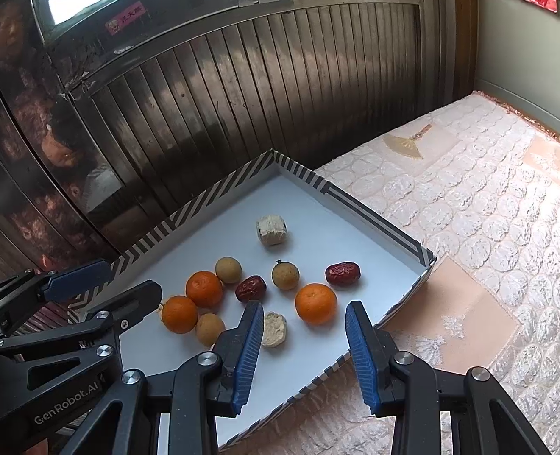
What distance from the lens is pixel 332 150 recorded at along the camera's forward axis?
0.48 meters

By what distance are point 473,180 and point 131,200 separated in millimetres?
441

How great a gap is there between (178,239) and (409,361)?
279 mm

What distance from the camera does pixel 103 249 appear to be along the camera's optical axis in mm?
320

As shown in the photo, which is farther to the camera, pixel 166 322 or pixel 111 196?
pixel 111 196

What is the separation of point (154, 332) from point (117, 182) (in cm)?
19.4

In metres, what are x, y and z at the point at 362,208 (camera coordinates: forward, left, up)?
(0.223, -0.072, 0.017)

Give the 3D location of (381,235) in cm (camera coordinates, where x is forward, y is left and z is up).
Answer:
(21.8, -8.9, -0.6)

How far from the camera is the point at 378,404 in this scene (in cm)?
5.8

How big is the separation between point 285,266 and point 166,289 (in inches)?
5.38

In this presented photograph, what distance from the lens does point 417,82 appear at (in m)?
0.48

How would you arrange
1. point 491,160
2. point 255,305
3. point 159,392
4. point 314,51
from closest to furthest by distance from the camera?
point 159,392, point 255,305, point 491,160, point 314,51

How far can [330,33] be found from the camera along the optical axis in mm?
325

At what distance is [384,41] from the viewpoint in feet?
1.23

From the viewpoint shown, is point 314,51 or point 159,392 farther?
point 314,51

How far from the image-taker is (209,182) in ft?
1.25

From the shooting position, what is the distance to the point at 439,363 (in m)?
0.15

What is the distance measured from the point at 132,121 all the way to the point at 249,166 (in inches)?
6.35

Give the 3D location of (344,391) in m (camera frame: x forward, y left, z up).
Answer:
(0.159, -0.045, -0.119)

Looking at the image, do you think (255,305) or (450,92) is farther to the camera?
(450,92)

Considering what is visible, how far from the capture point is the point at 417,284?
0.17 metres

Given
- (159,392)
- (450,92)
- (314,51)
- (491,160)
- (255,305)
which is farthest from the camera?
(450,92)

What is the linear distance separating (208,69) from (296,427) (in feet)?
1.26
